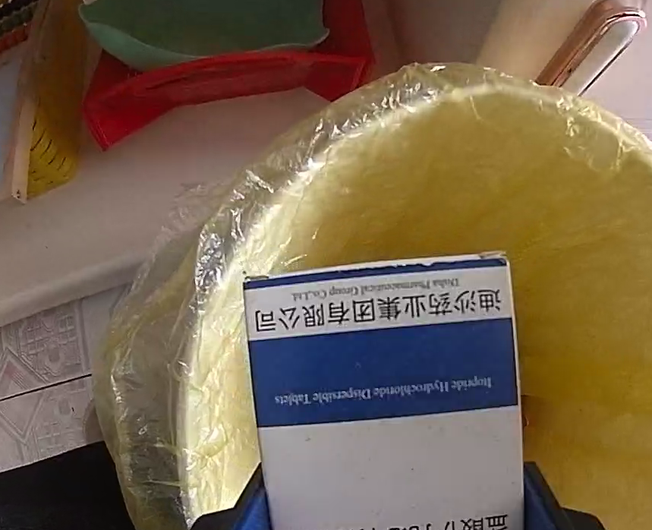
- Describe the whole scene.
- A gripper holds an upside-down white-and-blue medicine box over a round bin lined with a yellow plastic bag. Behind the bin is a pale surface with a green dish, something red beneath it and a yellow item at the left. Pale patterned tiles show at the lower left.
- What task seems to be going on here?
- Putting a box in a bin
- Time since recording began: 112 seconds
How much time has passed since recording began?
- 112 seconds
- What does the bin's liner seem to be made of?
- Thin, translucent plastic
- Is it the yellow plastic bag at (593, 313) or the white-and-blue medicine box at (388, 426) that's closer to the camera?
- The white-and-blue medicine box
